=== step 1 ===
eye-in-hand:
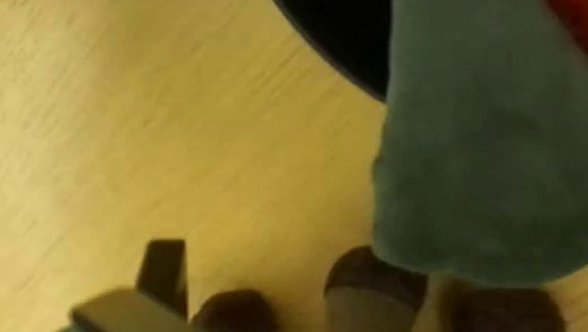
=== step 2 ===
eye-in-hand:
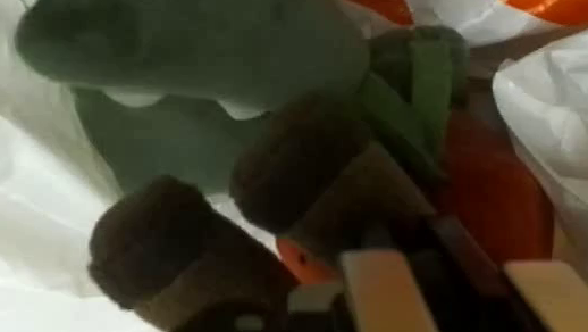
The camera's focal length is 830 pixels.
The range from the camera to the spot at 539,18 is 22.8 cm.
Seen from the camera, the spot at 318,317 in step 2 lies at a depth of 13.0 cm.
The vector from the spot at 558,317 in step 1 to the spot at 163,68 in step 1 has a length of 15.4 cm.
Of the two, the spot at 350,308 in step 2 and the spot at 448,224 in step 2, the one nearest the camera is the spot at 350,308 in step 2.
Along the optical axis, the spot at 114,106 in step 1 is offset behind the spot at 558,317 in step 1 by 4.0 cm.
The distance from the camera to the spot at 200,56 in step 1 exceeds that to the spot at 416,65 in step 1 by 10.7 cm.
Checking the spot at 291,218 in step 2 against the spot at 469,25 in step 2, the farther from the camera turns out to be the spot at 469,25 in step 2.
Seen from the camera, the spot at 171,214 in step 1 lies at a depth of 30.6 cm.
